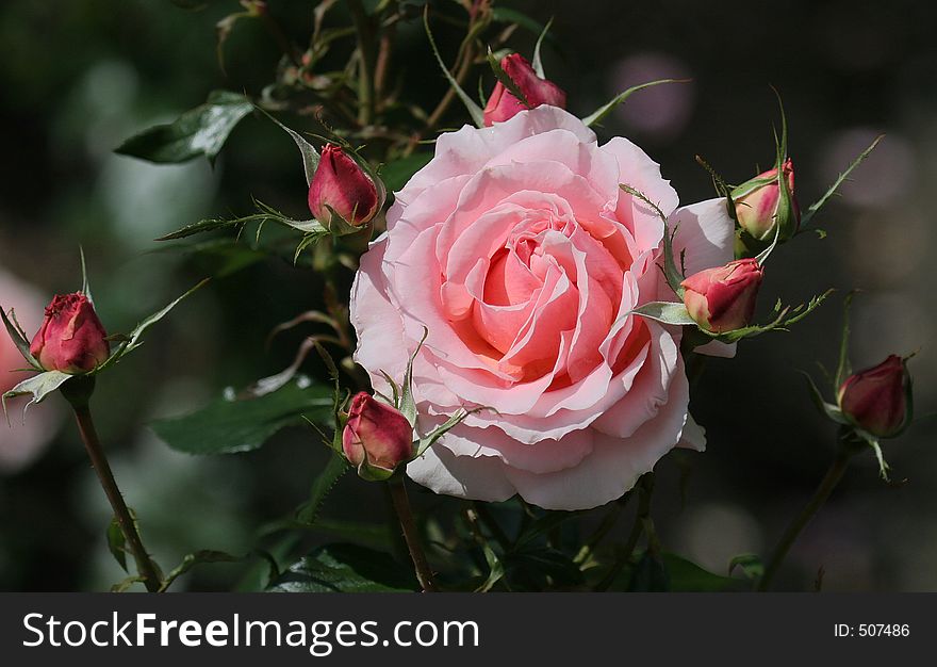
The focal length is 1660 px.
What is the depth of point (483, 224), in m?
0.375
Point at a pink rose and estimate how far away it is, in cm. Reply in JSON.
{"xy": [533, 311], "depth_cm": 37.0}
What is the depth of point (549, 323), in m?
0.368
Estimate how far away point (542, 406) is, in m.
0.364
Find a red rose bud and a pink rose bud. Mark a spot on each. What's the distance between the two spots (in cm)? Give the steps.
Red rose bud: at (376, 437), depth ≈ 35.5 cm
Pink rose bud: at (723, 295), depth ≈ 35.1 cm
Gap in the image plane ≈ 8.0 cm
Depth gap = 35.5 - 35.1 = 0.4 cm
Straight-line distance = √(gap in the image plane² + depth gap²) = √(8.0² + 0.4²) = 8.0 cm
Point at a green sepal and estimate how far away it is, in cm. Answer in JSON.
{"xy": [668, 242], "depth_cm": 35.8}
